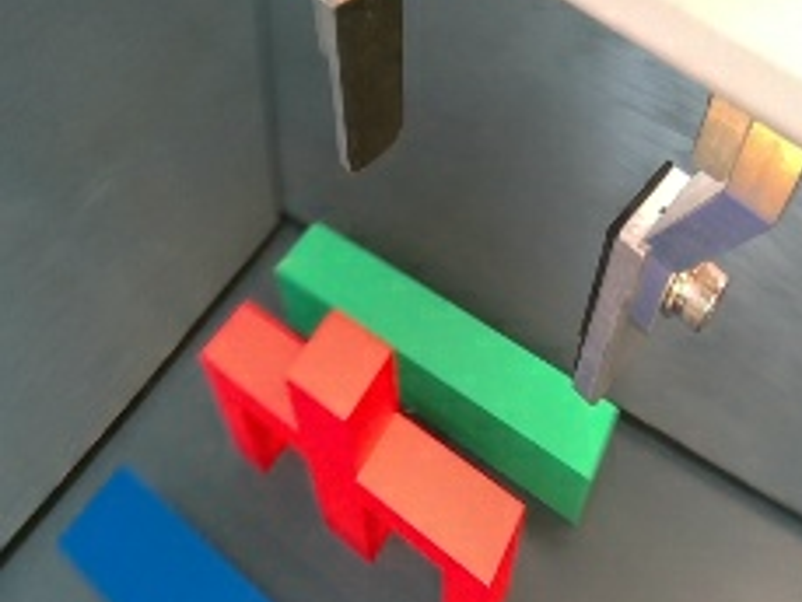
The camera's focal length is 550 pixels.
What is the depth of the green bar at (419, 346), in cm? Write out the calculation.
Actual span ≈ 19.8 cm
Opposite edges: (286, 256), (596, 466)
Span in the image = √((596 - 286)² + (466 - 256)²) = 374 px
Depth = focal length · actual span / span in the image = 550 · 19.8 / 374 = 29.1 cm
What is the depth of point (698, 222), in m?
0.102
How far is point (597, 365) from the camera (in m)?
0.136
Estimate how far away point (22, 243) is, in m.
0.284
